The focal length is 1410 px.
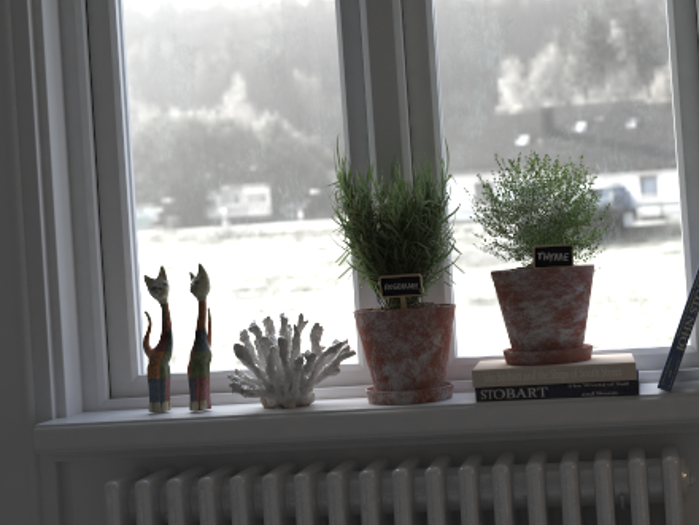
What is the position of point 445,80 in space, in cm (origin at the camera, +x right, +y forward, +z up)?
(15, 223, 29)

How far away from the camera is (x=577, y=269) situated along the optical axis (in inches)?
79.6

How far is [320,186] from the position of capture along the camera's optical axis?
7.45 ft

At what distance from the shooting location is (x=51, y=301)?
223 cm

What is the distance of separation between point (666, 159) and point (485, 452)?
0.53 metres

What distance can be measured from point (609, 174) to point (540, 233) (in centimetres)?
19

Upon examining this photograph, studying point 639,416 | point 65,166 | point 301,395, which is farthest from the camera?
point 65,166

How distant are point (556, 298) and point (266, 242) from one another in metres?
0.52

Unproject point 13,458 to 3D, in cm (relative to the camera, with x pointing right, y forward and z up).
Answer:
(-52, 223, -30)

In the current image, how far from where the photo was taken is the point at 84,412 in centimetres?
229

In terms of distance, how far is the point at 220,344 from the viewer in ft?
7.57

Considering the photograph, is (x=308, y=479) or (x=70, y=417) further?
(x=70, y=417)

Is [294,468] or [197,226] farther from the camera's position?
[197,226]

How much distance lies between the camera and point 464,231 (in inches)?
87.6

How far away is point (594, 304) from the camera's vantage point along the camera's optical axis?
2189mm

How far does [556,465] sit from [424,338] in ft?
0.87

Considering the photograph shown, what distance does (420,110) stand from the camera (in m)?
2.21

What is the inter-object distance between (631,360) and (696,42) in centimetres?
51

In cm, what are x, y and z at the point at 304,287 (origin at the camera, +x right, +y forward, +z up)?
(-7, 228, -4)

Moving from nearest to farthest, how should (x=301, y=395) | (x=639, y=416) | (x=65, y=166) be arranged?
(x=639, y=416)
(x=301, y=395)
(x=65, y=166)

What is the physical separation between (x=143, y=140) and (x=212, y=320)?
1.03 feet

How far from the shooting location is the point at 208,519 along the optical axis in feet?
6.74
